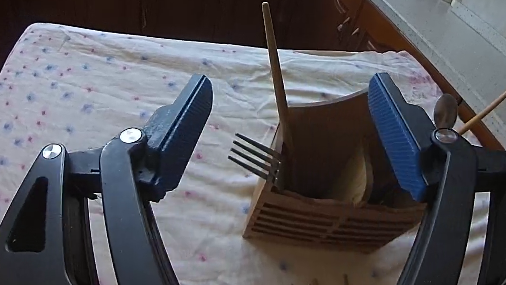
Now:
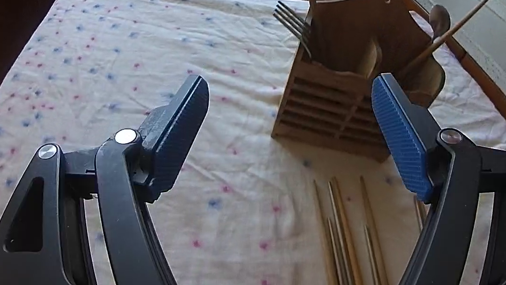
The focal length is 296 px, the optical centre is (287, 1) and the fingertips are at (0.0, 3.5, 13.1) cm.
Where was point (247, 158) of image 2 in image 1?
[217, 265]
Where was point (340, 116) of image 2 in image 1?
[320, 230]
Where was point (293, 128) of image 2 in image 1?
[268, 235]
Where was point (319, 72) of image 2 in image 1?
[294, 201]
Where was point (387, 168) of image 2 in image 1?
[375, 259]
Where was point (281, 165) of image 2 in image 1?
[255, 270]
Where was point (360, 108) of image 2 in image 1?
[344, 225]
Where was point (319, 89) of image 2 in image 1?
[296, 213]
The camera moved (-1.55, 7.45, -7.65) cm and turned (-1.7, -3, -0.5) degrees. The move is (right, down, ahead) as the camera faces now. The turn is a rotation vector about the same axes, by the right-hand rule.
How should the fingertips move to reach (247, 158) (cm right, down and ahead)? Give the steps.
Match in image 1: (217, 265)
Lens distortion: too large to triangulate
Estimated depth ≈ 27.0 cm
Right of the camera ≈ -4.0 cm
Down from the camera ≈ 16.0 cm
From the fingertips = (right, down, depth) − fingertips = (-4.0, 16.0, 27.0) − (0.0, 3.5, 13.1) = (-4.0, 12.5, 13.9) cm
Between the fingers? no
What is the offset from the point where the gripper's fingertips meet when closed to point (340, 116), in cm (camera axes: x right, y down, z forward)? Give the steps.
Match in image 1: (320, 230)
Lens distortion: too large to triangulate
Estimated depth ≈ 27.7 cm
Right of the camera ≈ 5.3 cm
Down from the camera ≈ 11.5 cm
From the fingertips = (right, down, depth) − fingertips = (5.3, 11.5, 27.7) − (0.0, 3.5, 13.1) = (5.3, 8.0, 14.6) cm
Between the fingers? no
